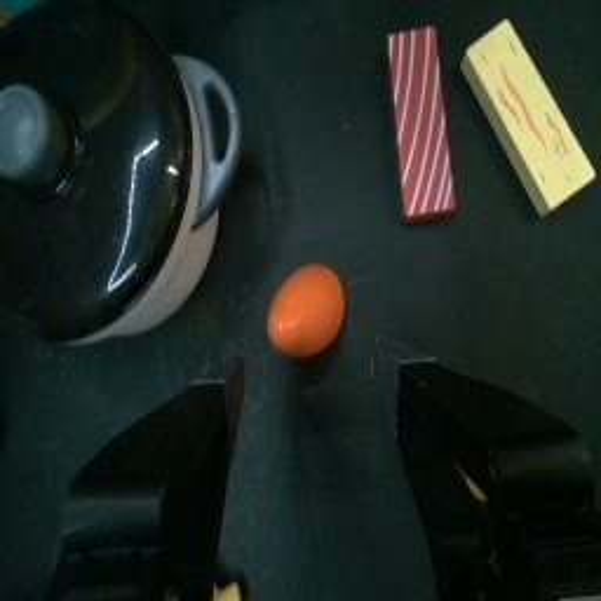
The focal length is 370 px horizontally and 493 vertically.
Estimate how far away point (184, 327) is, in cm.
20.8
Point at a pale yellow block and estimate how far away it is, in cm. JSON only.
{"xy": [538, 111], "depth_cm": 18.4}
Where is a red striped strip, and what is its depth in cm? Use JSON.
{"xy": [421, 118], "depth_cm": 19.0}
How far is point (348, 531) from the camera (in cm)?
19.1
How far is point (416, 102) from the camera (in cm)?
19.0
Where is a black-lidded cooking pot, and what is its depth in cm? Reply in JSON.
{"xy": [104, 179], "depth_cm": 14.4}
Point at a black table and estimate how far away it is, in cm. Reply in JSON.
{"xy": [538, 306], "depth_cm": 18.7}
